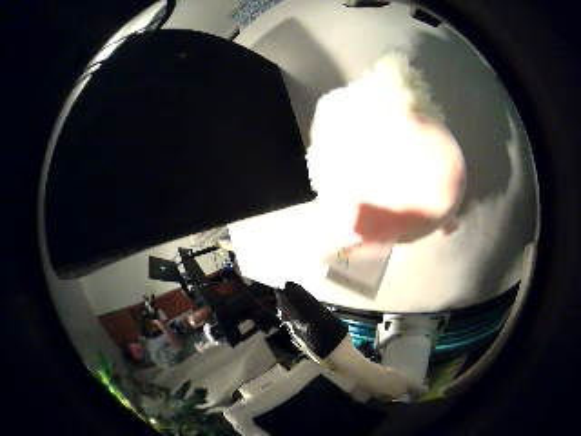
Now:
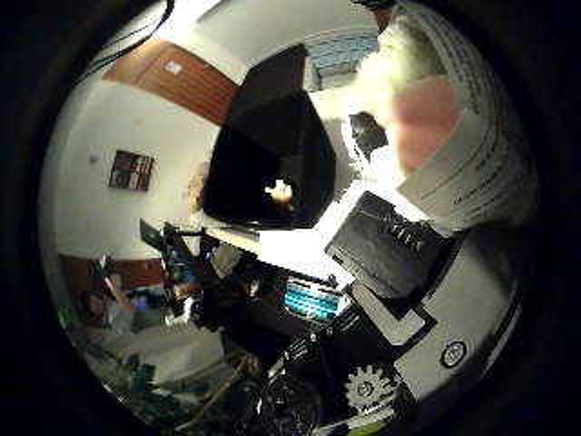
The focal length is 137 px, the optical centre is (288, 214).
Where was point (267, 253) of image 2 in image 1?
[248, 267]
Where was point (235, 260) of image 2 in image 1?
hidden
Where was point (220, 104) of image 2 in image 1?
hidden
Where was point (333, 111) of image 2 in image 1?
[261, 34]
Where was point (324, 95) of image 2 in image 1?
[249, 31]
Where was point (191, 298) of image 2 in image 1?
[208, 324]
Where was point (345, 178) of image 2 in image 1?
[310, 87]
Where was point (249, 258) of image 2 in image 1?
hidden
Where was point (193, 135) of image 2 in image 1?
hidden
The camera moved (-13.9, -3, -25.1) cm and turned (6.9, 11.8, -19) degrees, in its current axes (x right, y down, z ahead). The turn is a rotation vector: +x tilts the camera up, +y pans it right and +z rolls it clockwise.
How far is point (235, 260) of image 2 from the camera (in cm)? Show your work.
Same point in image 1: hidden, so can't triangulate
Estimated depth ~ 125.4 cm
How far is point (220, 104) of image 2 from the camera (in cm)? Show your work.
Same point in image 1: hidden, so can't triangulate
Estimated depth ~ 220.1 cm
